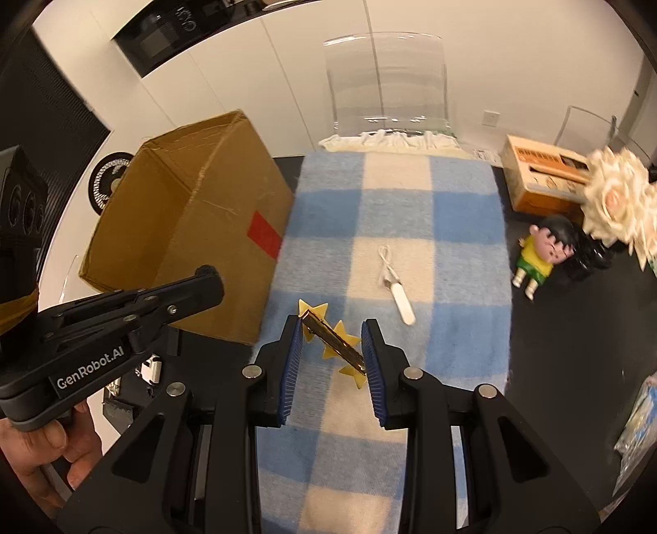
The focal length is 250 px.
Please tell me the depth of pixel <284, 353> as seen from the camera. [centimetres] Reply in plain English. From the lens, pixel <284, 353> is about 8.9 centimetres away.
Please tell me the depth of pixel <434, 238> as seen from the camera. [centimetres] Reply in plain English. From the lens, pixel <434, 238> is about 38.1 centimetres away.
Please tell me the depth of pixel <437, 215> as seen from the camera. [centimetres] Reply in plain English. From the lens, pixel <437, 215> is about 39.5 centimetres away.
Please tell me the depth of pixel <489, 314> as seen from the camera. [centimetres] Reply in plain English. From the lens, pixel <489, 314> is about 31.3 centimetres away.
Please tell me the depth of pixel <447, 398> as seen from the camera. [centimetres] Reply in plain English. From the lens, pixel <447, 398> is about 6.7 centimetres away.
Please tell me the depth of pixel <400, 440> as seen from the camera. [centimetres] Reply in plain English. From the lens, pixel <400, 440> is about 27.6 centimetres away.
